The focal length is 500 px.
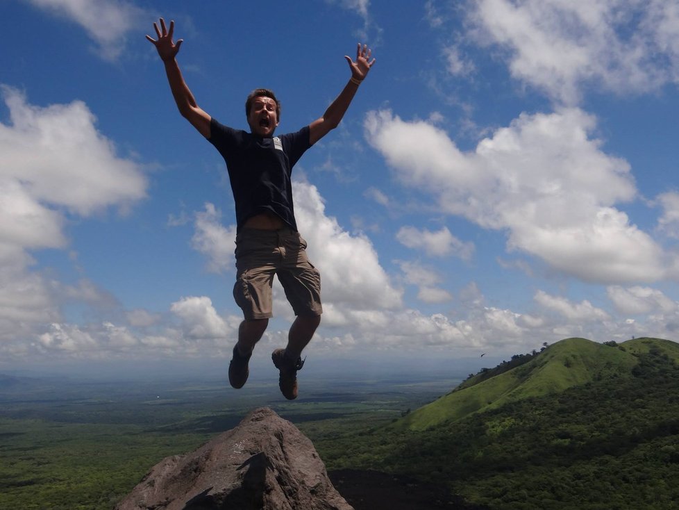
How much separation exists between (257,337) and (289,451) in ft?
15.5

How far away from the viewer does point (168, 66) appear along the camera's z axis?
6504mm

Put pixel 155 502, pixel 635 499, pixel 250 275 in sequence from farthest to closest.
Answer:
pixel 635 499 → pixel 155 502 → pixel 250 275

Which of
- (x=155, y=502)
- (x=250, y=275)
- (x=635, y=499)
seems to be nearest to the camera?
(x=250, y=275)

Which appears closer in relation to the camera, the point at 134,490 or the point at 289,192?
the point at 289,192

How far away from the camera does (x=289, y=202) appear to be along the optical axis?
726 centimetres

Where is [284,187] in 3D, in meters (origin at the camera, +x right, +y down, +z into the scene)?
(-0.78, -0.96, 7.18)

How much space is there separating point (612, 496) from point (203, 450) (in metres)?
84.3

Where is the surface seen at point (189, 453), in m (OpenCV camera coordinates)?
(-3.58, 4.73, 11.92)

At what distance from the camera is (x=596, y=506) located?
7262cm

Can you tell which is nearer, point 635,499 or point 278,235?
point 278,235

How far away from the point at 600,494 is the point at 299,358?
87.9m

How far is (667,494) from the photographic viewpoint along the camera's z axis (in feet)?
232

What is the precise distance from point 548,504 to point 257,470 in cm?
8485

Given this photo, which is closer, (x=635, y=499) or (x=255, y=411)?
(x=255, y=411)

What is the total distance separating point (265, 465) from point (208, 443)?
8.57 ft

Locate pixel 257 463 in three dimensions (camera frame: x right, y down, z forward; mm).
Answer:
(-1481, 3756, 9000)

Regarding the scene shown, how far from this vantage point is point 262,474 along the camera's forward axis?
8.88m

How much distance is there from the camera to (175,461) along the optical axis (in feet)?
37.6

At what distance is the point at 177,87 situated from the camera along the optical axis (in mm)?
6762

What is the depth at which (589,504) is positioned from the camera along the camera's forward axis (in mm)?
74625

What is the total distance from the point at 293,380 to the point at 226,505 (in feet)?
8.66

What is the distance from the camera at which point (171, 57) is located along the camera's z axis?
6426mm
